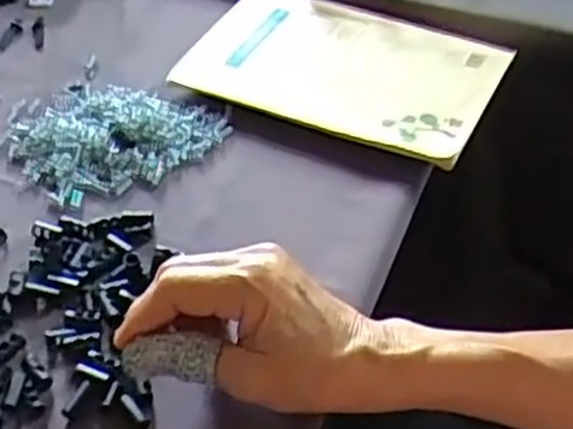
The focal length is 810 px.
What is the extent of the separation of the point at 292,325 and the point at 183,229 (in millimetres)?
151

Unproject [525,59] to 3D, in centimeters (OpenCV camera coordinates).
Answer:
(17.6, -11.4, 59.5)

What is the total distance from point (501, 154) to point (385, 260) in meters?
0.24

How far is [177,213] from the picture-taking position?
1.614 feet

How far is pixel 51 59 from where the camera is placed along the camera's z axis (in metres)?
0.61

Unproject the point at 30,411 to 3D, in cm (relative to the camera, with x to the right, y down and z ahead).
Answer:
(-12.3, 9.5, 39.5)

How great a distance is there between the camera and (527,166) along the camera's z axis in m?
0.67

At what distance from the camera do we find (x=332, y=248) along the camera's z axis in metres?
0.47

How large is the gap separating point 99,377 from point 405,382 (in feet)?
0.49

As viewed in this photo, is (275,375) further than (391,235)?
No

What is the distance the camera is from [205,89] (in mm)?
569

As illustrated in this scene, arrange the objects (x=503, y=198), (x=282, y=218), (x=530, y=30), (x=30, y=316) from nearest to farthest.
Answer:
(x=30, y=316), (x=282, y=218), (x=530, y=30), (x=503, y=198)

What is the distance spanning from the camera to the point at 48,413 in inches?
15.58

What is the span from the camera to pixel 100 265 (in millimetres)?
455

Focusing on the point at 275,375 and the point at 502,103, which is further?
the point at 502,103

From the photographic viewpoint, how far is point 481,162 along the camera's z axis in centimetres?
66.7

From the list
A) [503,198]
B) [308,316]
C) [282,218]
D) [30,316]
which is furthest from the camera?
[503,198]

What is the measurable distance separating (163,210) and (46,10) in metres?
0.26

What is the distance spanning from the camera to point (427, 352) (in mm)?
369

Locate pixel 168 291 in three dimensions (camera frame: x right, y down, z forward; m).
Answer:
(-0.052, 0.033, 0.357)

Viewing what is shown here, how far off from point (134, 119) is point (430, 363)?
268 millimetres

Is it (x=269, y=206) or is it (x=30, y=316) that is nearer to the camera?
(x=30, y=316)

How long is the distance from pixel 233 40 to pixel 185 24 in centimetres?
7.7
